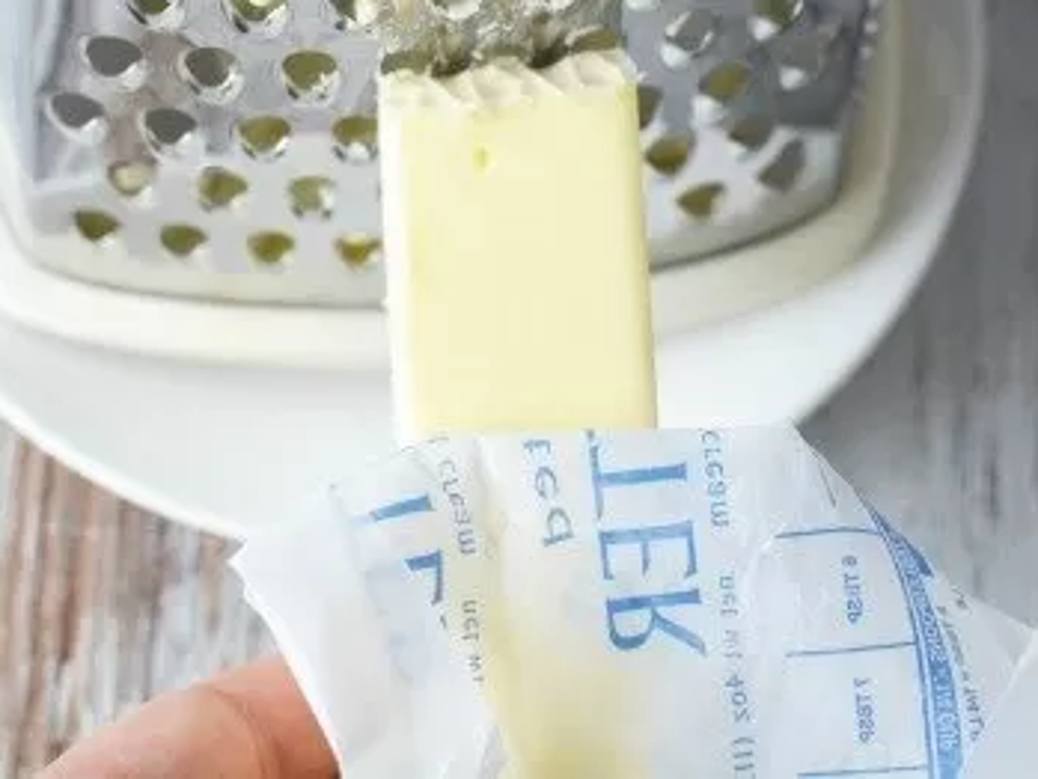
Q: Tell me the distance from the viewpoint to the white plate.
A. 56.0 cm B. 88.3 cm
A: A. 56.0 cm
Q: How far does the camera sit from the stick of butter?
A. 48.3 cm B. 89.8 cm C. 166.6 cm
A: A. 48.3 cm
Q: What distance separates the point at (438, 471) from the camera?
A. 76.8 cm B. 27.6 cm C. 46.1 cm
A: C. 46.1 cm
Q: the point at (1012, 55) or the point at (551, 251) nearer to camera
A. the point at (1012, 55) B. the point at (551, 251)
A: B. the point at (551, 251)
Q: Please give distance of the stick of butter near (516, 248) from the white plate near (346, 417).
A. 8.6 cm B. 5.4 cm
A: A. 8.6 cm
Q: Looking at this photo, what's the depth of the point at (81, 310)?
A. 108.2 cm B. 55.3 cm C. 414.4 cm D. 211.8 cm
A: B. 55.3 cm
